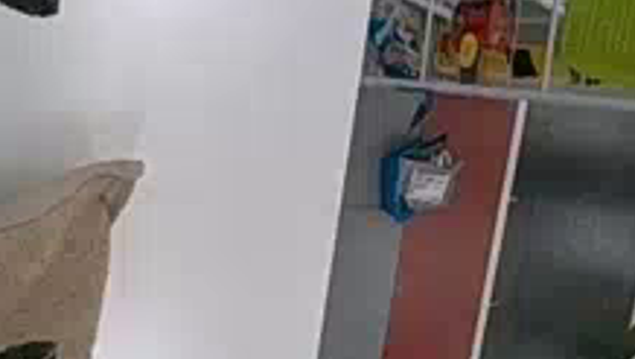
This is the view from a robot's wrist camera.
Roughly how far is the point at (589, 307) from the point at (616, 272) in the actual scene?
About 0.64 m
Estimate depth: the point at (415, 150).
About 2.08 m
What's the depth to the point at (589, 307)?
About 4.53 m
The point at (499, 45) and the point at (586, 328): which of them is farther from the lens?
The point at (586, 328)
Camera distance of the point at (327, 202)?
About 0.49 m
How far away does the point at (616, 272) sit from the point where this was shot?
About 4.99 m
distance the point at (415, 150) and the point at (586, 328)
About 3.20 m
